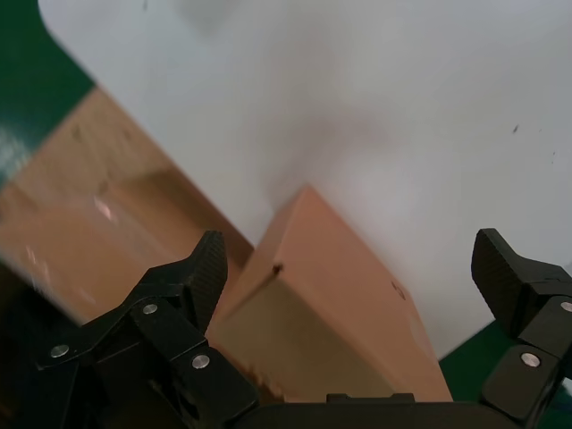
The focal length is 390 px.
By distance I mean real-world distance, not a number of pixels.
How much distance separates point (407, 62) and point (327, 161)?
128 millimetres

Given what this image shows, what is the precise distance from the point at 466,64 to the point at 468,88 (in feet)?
0.07

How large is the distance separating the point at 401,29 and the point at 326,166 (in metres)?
0.15

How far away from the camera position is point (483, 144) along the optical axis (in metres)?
0.40

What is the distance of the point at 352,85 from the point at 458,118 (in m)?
0.12

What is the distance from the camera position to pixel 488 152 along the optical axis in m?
0.40

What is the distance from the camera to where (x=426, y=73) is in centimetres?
38.1

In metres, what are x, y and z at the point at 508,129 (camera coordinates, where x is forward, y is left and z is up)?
(0.387, -0.232, 0.089)

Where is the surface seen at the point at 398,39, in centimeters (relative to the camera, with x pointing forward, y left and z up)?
(37.3, -11.0, 17.1)

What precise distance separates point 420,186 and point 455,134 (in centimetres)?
6.5

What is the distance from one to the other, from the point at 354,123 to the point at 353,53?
0.07m

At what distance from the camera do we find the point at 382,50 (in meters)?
0.38

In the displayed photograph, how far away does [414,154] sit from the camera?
41.1 cm

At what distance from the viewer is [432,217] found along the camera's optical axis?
428 millimetres

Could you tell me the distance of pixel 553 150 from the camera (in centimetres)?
38.6

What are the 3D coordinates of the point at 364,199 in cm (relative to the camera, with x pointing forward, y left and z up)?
(43.3, -8.9, 1.7)

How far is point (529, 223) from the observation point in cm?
41.1

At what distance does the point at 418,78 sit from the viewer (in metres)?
0.38
